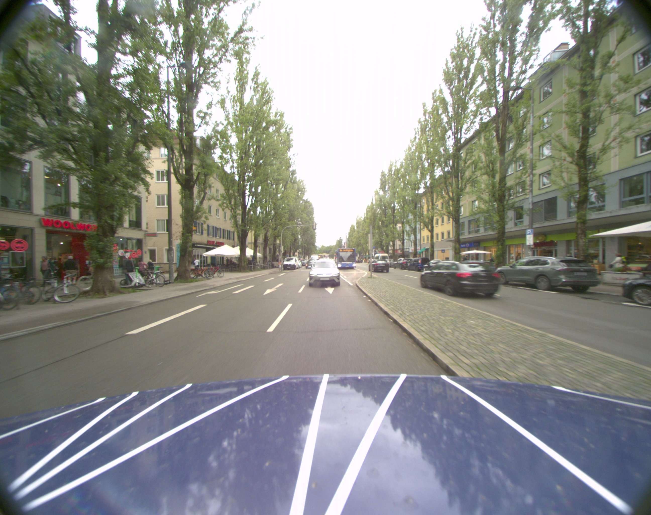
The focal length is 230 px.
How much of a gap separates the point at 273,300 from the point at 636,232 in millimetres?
17867

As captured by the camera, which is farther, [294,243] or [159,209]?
[294,243]

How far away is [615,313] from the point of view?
6.85 meters

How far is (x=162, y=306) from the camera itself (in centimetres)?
893

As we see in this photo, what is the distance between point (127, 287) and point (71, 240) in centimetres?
971

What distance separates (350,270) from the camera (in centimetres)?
2956

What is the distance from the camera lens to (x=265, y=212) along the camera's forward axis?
3233 cm

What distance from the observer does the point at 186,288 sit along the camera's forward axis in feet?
45.5

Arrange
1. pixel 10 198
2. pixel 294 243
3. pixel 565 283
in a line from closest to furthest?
1. pixel 565 283
2. pixel 10 198
3. pixel 294 243

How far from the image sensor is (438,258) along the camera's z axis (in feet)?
148

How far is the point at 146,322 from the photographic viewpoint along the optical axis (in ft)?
21.7

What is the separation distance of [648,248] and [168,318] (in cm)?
4011

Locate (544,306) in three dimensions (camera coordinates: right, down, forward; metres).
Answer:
(7.59, 1.61, 7.96)

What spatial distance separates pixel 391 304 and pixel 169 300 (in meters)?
9.37

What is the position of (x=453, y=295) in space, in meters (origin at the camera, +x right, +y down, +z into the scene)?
(4.95, 1.38, 8.91)

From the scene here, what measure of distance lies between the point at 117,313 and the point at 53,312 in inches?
88.8

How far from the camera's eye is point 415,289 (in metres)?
12.2

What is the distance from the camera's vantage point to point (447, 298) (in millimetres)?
9356

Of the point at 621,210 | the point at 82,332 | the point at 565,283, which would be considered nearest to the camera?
the point at 82,332

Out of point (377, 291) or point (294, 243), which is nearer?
point (377, 291)

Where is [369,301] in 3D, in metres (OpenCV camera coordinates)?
(1.56, 1.52, 8.42)

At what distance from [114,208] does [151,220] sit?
65.3ft

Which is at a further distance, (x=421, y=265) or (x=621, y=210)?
(x=421, y=265)
